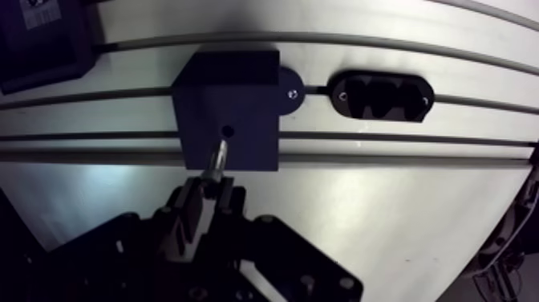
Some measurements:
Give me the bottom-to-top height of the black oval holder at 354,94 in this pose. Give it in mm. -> About 37 mm.
